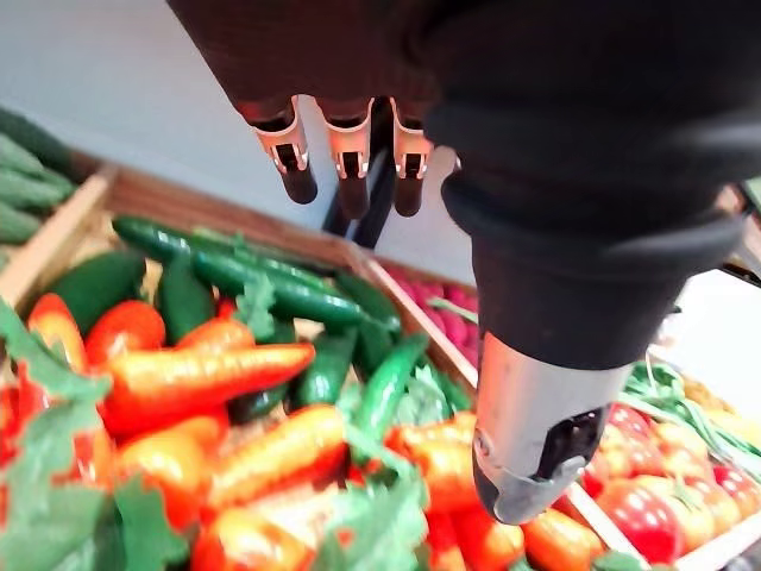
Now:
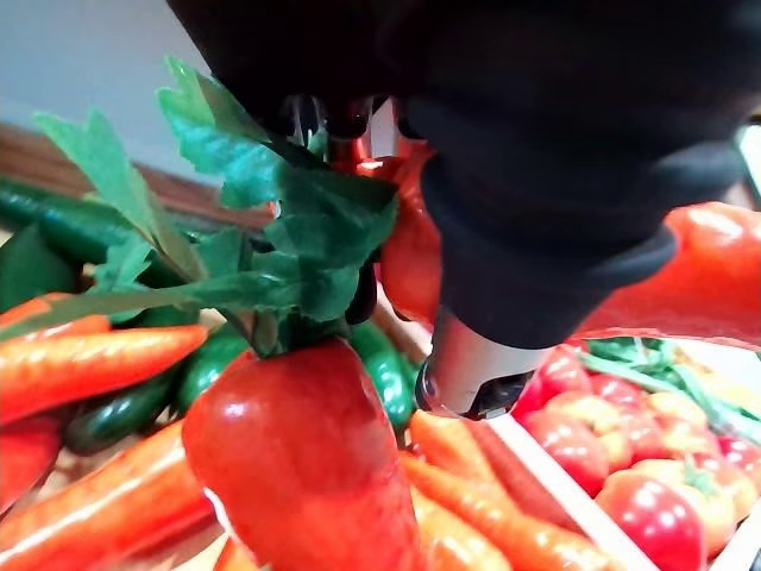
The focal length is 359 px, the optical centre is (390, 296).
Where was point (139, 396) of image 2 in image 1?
[270, 395]
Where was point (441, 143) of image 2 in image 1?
on the gripper
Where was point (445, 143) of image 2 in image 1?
on the gripper
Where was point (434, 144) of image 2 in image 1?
on the gripper
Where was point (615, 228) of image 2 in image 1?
on the gripper
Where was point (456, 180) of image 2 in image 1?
on the gripper
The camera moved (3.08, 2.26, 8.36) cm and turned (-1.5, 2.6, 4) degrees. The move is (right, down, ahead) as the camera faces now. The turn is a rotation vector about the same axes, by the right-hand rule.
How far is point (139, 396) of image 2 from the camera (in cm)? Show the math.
In image 1: (270, 395)
Lens distortion: small
Without the rotation = (270, 395) rotated by (1.5, -2.6, -4) degrees = (260, 395)
Parallax in x = 260 − 139 = 121 px
Pixels from centre = 260 − 390 = -130 px
Depth = (focal length × move right − pixels from centre × move ahead) / parallax = (359 × 3.08 − (-130) × 8.36) / 121 = (1105.72 − (-1086.8)) / 121 = 2192.52 / 121 = 18.1 cm
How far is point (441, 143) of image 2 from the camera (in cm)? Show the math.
In image 1: it moves with the camera, so can't triangulate
Depth by eye ≈ 6.1 cm
